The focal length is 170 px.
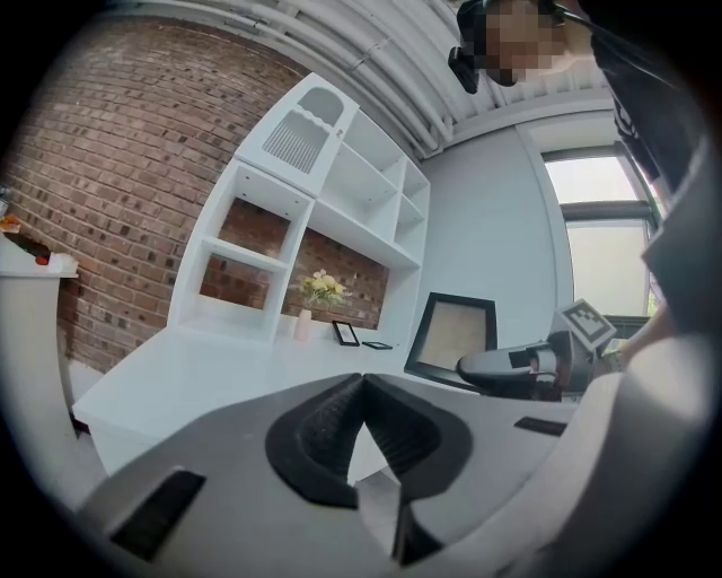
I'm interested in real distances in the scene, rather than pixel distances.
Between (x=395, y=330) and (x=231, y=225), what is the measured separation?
972 millimetres

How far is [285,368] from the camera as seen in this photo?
1.137ft

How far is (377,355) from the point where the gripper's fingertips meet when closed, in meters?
0.666

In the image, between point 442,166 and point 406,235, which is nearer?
point 406,235

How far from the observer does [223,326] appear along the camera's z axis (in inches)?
17.54

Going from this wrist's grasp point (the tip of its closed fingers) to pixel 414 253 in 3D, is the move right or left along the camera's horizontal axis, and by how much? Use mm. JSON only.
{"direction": "right", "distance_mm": 314}

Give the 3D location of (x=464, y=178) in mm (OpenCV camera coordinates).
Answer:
(880, -923, 1171)

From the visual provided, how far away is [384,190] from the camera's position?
0.822 m

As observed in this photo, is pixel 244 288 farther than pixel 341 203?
No

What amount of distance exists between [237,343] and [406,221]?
108.7cm

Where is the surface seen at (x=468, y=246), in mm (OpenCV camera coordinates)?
(742, -280, 1038)

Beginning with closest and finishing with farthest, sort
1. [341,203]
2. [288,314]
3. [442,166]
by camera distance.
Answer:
1. [288,314]
2. [341,203]
3. [442,166]

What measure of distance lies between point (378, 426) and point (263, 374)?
29.6cm

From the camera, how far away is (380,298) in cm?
119.2

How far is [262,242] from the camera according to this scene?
2.244ft

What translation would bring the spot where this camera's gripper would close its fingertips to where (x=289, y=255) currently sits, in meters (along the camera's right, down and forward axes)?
(-0.230, -0.153, 0.393)

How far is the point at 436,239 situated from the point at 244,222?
49.44 inches

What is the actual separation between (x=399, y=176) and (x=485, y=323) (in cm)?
91.2

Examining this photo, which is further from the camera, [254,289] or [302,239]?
[302,239]

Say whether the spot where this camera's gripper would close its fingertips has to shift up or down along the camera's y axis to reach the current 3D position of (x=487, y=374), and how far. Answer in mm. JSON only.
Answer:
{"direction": "down", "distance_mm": 35}

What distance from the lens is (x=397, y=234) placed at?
3.661 ft

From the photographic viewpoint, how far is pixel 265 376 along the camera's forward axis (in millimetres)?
280

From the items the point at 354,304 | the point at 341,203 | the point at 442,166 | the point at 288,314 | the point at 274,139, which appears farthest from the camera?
the point at 442,166

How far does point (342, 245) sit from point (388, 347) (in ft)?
2.083

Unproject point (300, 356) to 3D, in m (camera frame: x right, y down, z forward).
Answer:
(-0.173, 0.199, 0.457)

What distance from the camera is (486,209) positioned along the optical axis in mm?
988

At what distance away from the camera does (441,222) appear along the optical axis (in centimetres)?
124.1
